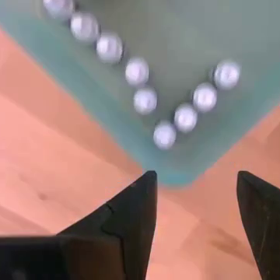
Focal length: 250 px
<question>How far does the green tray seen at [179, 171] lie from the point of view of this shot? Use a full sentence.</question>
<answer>The camera is separated from the green tray seen at [179, 171] by 23.8 centimeters.</answer>
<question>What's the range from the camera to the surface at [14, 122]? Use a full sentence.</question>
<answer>The surface at [14, 122] lies at roughly 24.3 centimeters from the camera.</answer>
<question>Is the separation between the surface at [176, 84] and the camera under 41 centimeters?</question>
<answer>yes</answer>
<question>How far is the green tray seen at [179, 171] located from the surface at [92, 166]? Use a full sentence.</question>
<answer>The direct distance between the green tray seen at [179, 171] and the surface at [92, 166] works out to 8.1 centimeters.</answer>
